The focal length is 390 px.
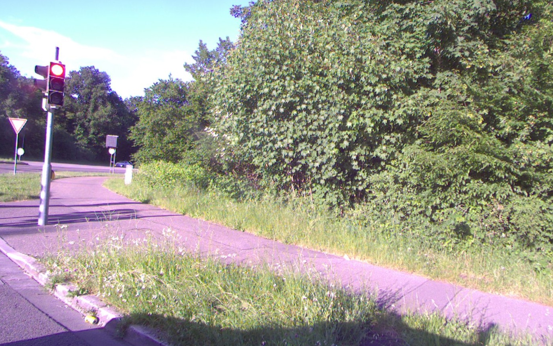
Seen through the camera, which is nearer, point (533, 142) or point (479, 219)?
point (479, 219)

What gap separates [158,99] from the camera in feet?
94.3

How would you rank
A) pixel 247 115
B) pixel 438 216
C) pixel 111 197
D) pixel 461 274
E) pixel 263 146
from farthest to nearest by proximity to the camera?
pixel 111 197 → pixel 263 146 → pixel 247 115 → pixel 438 216 → pixel 461 274

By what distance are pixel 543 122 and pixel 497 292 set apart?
11.5 ft

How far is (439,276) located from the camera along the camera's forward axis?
651 centimetres

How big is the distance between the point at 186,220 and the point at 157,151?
18.7 metres

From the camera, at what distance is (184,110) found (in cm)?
2863

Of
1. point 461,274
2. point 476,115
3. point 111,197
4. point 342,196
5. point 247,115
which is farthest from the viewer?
point 111,197

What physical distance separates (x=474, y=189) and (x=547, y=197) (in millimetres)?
1258

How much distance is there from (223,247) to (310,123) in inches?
156

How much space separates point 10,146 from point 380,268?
259ft

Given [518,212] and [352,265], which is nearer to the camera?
[352,265]

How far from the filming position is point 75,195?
48.0ft

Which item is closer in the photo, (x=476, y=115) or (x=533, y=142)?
(x=476, y=115)

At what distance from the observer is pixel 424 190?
8.95 meters

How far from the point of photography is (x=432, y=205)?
27.3 ft

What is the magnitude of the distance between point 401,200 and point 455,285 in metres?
2.91

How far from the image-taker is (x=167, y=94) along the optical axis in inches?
1148

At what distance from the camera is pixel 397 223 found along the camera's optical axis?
861cm

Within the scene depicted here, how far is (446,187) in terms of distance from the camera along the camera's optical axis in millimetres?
8602

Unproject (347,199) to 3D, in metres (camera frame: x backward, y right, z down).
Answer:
(-11.11, 2.03, 0.75)

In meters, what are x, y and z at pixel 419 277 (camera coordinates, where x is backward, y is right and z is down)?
(-6.50, 2.42, 1.70)

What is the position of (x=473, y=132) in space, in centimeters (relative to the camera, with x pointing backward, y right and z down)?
(-829, 421, -84)
